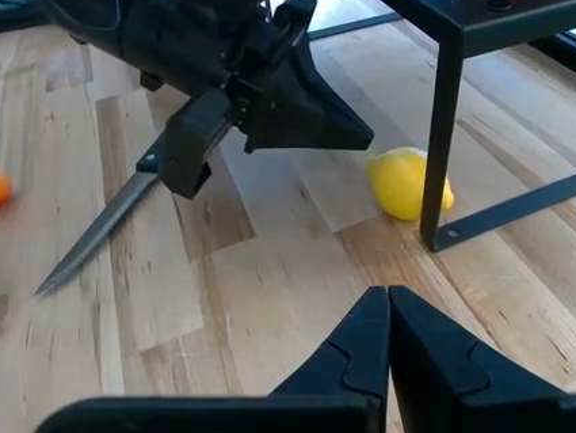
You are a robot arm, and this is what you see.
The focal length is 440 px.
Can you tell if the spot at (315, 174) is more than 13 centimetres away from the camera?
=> yes
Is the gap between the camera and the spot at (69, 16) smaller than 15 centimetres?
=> no
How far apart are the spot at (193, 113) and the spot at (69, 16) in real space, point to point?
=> 11.3 centimetres
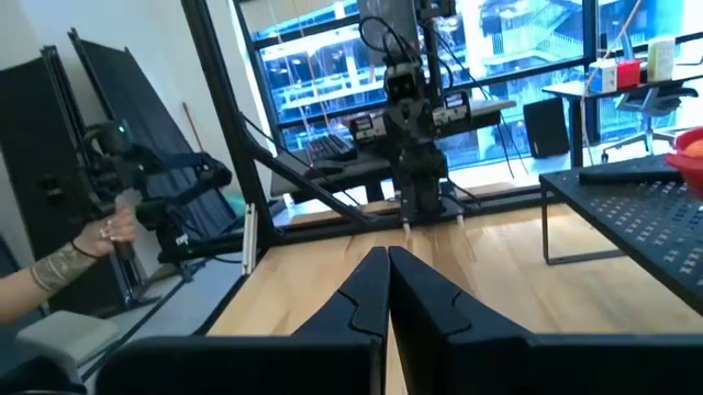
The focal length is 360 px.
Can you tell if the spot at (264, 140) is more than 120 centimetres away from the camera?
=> no
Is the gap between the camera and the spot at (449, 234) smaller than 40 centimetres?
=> no
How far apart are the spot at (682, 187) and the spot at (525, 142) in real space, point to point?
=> 329.3 centimetres
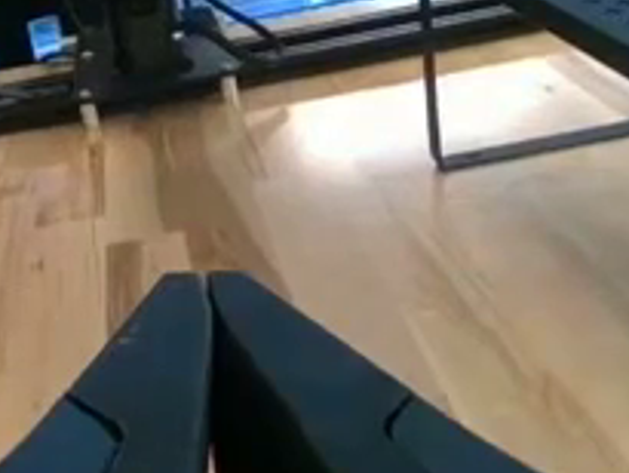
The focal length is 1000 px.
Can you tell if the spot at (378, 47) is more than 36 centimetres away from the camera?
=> yes
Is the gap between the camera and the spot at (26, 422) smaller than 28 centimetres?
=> no
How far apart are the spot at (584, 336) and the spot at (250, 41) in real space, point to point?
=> 44.5 centimetres
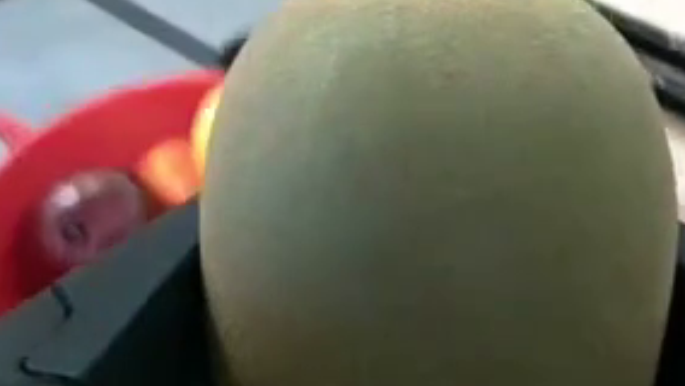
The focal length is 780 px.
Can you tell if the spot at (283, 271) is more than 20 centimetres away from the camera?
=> no
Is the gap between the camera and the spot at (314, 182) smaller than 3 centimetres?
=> no
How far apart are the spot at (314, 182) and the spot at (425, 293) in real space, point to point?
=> 1.5 centimetres
